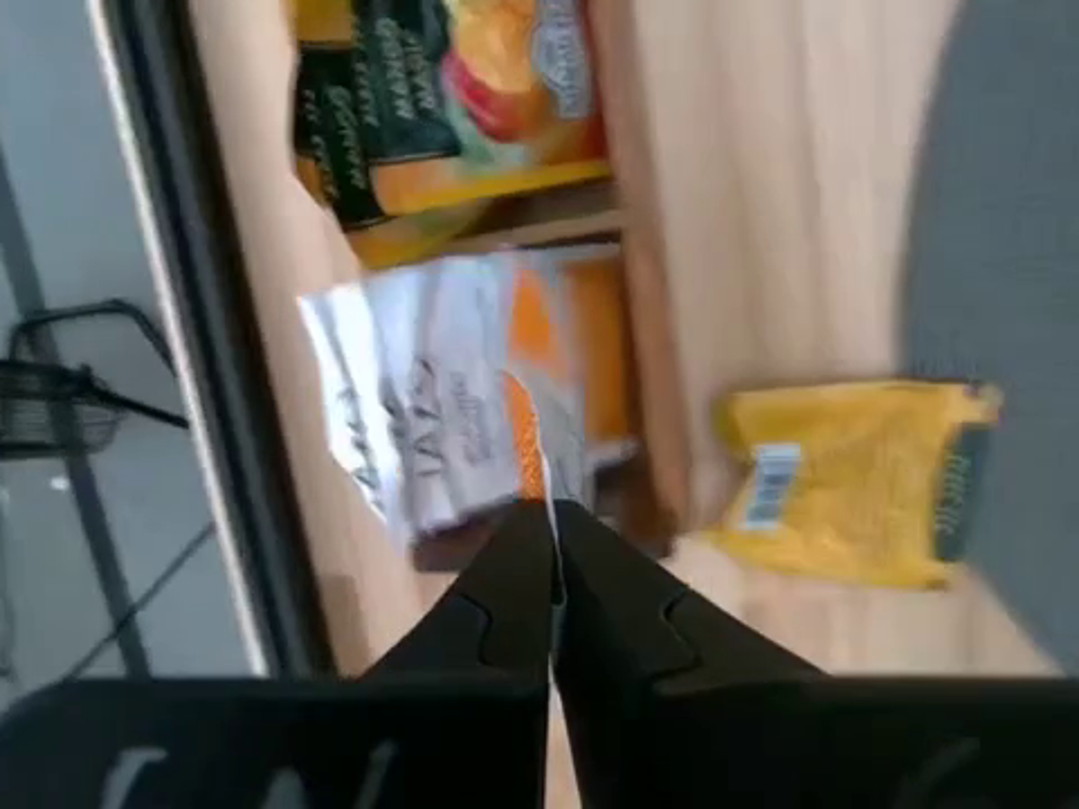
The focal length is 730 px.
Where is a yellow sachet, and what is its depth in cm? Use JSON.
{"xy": [864, 450], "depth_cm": 20.5}
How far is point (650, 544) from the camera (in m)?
0.188
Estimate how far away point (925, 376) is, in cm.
20.3
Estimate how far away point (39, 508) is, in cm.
143.5
